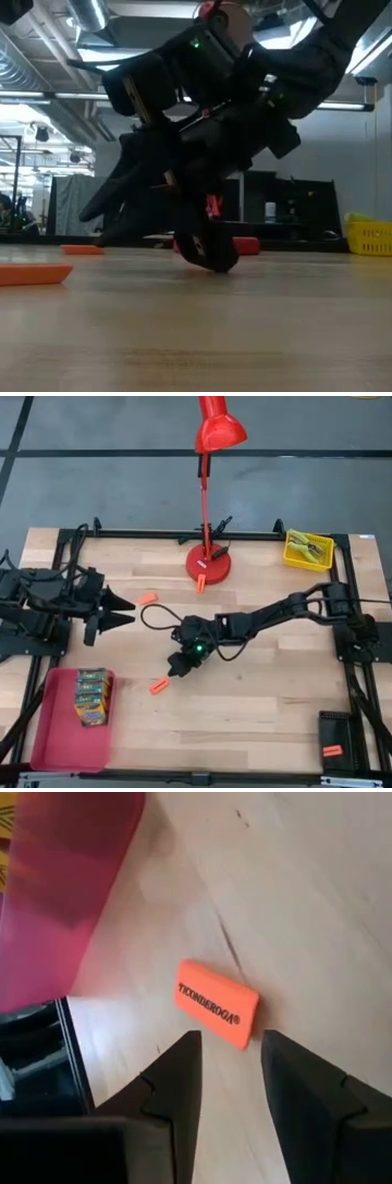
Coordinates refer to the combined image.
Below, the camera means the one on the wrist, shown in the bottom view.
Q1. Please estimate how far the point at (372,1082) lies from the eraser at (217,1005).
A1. Roughly 2.5 in.

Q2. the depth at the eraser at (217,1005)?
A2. Roughly 5.8 in.

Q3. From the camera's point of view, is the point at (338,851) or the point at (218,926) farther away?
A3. The point at (218,926).

